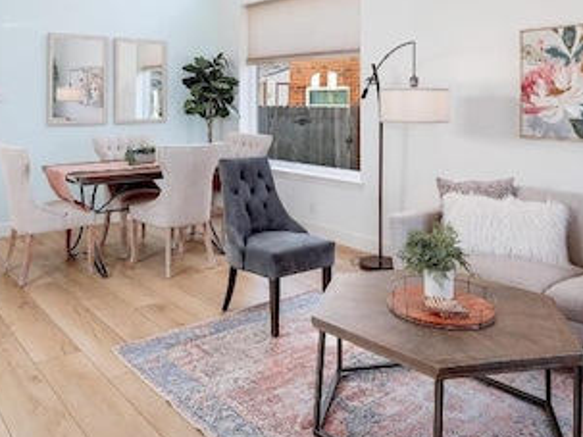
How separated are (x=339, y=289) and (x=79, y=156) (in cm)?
407

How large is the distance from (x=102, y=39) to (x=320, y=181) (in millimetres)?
2672

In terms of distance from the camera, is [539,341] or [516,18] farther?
[516,18]

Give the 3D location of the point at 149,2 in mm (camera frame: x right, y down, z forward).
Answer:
(-1540, -2325, 5980)

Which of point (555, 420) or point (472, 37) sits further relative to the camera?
point (472, 37)

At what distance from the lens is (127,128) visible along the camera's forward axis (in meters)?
6.08

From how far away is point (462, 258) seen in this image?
90.6 inches

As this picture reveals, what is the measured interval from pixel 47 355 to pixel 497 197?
273cm

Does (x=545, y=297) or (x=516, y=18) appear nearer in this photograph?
(x=545, y=297)

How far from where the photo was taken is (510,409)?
2641mm

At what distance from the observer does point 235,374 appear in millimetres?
2867

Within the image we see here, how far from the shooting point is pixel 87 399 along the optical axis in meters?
2.60

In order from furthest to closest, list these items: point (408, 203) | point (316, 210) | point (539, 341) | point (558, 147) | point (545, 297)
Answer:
point (316, 210) → point (408, 203) → point (558, 147) → point (545, 297) → point (539, 341)

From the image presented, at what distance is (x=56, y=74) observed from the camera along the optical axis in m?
5.47

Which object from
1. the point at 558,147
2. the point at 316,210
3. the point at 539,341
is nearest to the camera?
the point at 539,341

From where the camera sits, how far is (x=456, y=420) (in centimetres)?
254

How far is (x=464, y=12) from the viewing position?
4.16m

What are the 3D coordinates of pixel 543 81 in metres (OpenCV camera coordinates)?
(1.60, -0.89, 3.80)

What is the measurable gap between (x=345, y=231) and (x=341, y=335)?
10.4 feet

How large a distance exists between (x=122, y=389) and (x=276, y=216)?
1561 millimetres

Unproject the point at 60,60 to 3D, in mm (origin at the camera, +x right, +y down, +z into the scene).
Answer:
(-2283, -1556, 5472)

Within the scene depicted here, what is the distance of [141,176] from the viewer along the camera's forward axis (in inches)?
178

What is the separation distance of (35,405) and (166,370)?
0.60m
